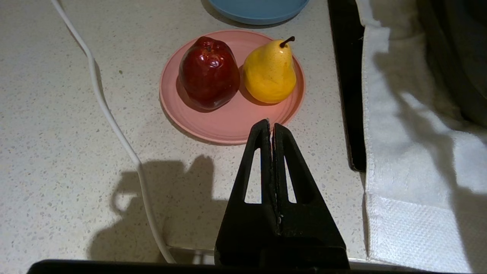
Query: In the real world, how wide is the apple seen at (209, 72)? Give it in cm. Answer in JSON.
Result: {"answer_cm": 7.0}
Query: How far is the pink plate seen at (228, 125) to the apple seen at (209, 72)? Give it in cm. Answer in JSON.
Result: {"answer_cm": 7.8}
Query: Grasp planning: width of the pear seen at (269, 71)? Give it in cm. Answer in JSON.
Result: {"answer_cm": 6.6}
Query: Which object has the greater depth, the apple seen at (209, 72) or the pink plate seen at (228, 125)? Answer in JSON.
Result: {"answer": "pink plate"}
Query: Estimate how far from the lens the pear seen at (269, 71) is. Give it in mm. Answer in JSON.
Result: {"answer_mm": 292}
